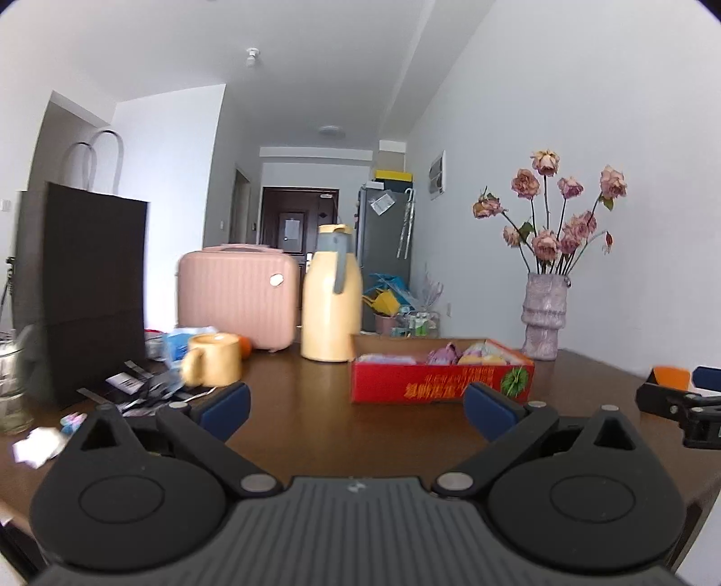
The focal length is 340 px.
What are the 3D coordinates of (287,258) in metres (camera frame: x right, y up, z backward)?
(-0.168, 0.100, -0.780)

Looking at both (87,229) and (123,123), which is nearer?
(87,229)

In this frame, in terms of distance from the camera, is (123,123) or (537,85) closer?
(537,85)

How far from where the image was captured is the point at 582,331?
923 mm

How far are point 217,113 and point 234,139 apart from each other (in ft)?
1.98

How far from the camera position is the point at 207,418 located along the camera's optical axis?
0.10m

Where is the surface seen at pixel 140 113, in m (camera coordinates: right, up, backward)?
(-2.263, 1.943, -2.551)

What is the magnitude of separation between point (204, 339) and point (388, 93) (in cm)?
313.8

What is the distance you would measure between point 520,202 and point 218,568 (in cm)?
158.2

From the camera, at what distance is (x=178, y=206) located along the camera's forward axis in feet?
8.86

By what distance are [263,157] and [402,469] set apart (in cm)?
509.1

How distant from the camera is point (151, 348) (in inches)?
24.49

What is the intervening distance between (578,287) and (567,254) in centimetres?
26.5

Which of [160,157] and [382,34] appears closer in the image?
[382,34]

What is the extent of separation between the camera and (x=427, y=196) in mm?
2886

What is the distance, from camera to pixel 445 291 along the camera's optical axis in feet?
7.83

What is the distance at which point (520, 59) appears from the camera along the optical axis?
45.98 inches

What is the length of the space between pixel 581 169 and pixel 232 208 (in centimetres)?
376.4

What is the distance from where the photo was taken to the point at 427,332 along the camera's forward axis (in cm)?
238.7

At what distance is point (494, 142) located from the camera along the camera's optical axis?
1.57 meters

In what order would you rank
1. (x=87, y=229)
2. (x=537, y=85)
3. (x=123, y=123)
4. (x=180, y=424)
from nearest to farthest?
(x=180, y=424) → (x=87, y=229) → (x=537, y=85) → (x=123, y=123)

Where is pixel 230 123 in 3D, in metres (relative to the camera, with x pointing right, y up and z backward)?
(-1.346, 1.864, -3.000)

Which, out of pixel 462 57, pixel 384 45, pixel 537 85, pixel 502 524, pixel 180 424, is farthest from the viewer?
pixel 384 45
